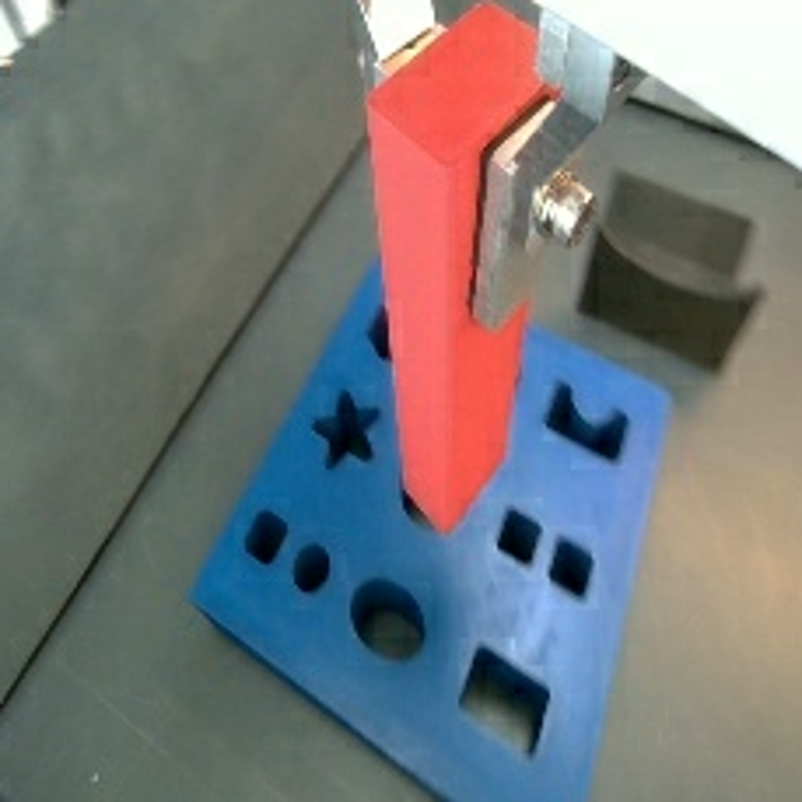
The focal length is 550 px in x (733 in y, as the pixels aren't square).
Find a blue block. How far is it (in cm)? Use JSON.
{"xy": [481, 656], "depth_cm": 31.2}
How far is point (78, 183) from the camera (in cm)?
38.2
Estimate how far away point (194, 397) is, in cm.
42.6
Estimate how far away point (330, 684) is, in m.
0.29
